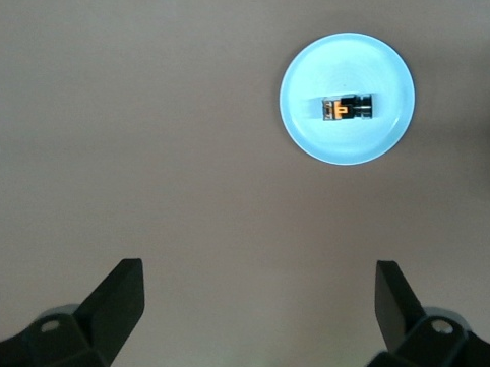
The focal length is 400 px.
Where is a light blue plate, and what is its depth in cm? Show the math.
Position in the image: (344, 63)
Edge pixels: (280, 98), (414, 98)
Apparent span = 414 - 280 = 134 px
True span: about 18.6 cm
Depth = focal length * true span / apparent span = 400 * 18.6 / 134 = 55.5 cm
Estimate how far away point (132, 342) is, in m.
0.702
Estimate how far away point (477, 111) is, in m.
0.558
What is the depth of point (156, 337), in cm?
69.5
